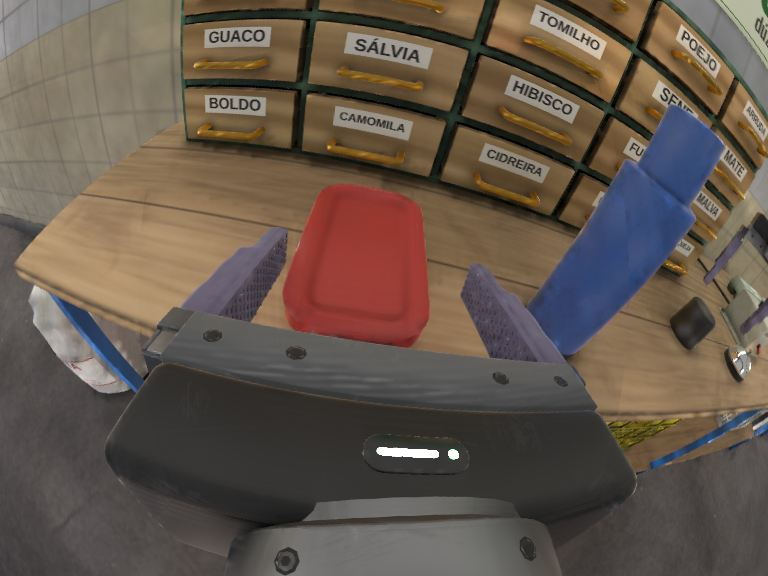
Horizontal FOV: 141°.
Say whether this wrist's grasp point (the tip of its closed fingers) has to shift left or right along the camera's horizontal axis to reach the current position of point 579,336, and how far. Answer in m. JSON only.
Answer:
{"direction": "right", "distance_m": 0.183}

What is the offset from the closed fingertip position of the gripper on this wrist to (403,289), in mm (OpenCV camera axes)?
(17, 16, 31)

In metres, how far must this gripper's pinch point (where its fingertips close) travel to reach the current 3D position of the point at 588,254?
0.170

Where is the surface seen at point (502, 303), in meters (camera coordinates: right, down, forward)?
(0.057, 0.007, 0.142)

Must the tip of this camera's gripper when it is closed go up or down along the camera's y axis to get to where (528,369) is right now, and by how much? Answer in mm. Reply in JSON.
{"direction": "down", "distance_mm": 37}

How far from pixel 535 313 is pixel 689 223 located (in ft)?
0.549

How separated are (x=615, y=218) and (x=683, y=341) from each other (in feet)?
1.292

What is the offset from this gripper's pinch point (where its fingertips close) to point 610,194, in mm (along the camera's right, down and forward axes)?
(178, -57, 4)

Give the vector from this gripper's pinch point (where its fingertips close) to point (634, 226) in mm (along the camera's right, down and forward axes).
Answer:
(182, -29, -15)

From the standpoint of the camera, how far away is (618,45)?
241mm

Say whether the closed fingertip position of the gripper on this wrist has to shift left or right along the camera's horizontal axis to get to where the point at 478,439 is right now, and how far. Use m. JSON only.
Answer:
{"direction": "right", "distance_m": 0.022}

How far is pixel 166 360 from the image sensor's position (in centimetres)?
5.5

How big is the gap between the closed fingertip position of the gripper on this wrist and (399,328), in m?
0.041

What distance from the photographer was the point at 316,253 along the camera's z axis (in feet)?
0.725

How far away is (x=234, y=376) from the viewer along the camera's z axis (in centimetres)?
5.7

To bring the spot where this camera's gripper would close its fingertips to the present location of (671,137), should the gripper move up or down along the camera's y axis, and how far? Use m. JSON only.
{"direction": "up", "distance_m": 0.088}

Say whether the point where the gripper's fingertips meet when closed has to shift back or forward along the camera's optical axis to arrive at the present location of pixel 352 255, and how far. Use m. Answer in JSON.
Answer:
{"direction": "forward", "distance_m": 0.043}

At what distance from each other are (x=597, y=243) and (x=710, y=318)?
0.396m

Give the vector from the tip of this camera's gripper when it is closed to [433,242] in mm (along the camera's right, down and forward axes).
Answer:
(62, -39, 180)

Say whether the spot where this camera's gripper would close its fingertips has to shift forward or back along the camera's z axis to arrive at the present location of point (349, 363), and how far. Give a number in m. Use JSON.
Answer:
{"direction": "back", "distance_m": 0.117}
